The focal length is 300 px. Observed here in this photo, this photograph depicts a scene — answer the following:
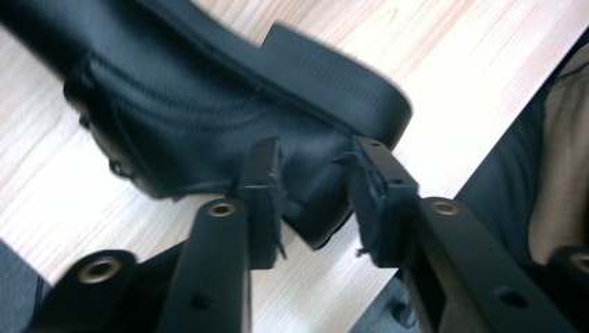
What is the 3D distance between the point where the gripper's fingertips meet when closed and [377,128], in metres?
0.05

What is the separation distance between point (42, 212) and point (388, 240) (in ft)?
0.68

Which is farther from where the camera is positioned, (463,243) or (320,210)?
(320,210)

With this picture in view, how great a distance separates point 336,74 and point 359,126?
0.03 meters

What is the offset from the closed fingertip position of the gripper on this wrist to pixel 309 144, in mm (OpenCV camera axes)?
(-3, -12, 33)

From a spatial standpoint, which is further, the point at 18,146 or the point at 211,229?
the point at 18,146

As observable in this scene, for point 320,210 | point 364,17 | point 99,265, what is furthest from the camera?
point 364,17

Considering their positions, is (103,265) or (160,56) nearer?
(103,265)

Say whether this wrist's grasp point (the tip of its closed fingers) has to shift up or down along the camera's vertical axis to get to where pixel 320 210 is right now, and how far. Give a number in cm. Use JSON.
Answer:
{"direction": "down", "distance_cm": 1.8}

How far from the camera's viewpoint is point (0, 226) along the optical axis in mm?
183

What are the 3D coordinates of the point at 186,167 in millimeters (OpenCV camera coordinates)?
(-57, 0, 159)

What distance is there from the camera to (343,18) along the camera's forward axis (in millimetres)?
209

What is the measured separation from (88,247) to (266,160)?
0.15 metres

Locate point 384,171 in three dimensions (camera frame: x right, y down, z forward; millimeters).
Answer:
(26, 1, 86)

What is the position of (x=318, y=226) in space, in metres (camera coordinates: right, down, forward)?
(0.011, 0.028, 0.141)

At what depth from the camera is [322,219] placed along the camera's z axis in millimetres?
140

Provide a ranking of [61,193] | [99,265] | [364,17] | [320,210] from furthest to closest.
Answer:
[364,17] > [61,193] > [320,210] > [99,265]

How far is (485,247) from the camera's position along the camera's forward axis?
6.1 centimetres

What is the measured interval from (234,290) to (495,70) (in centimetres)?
23.9

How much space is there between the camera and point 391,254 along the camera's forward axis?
86mm

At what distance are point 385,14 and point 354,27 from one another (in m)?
0.02

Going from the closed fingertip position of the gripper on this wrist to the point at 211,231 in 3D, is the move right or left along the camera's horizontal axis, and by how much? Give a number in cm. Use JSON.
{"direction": "left", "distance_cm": 2.9}

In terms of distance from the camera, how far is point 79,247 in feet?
0.60

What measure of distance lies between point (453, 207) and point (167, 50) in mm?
138

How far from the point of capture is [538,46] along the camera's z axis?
0.21 meters

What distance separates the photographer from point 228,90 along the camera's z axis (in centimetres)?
14.9

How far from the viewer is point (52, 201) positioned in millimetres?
184
